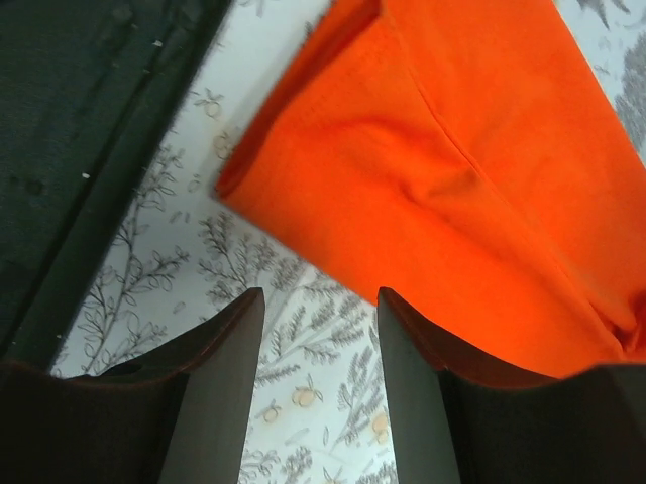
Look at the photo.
Question: Camera-to-surface at (431, 132) range? Give it in centimeters.
Answer: Approx. 19.1 cm

Question: How much farther away does the surface at (369, 450) sit than the surface at (56, 309)? Give it in centimeters.
Answer: Approx. 9.5 cm

Question: For the log: distance between the surface at (396, 342) and the surface at (431, 132)? Give it in centimeters.
Answer: Approx. 11.9 cm

Question: I need the actual distance from the surface at (239, 111) to the surface at (313, 435), not the on-screen one. Give it in centimeters.
Answer: Approx. 16.8 cm

Question: Distance of the surface at (171, 261) from the lens? Give it in centimeters.
Answer: Approx. 15.8 cm

Question: What's the distance from my viewpoint to the surface at (239, 111)? Give it in centimeters.
Answer: Approx. 15.9 cm

Question: The surface at (313, 435) vs the surface at (396, 342), which is nearer the lens?
Answer: The surface at (396, 342)

Question: Tell me the distance between the surface at (369, 450) and the surface at (56, 309). Give it in centimeters.
Answer: Approx. 18.6 cm

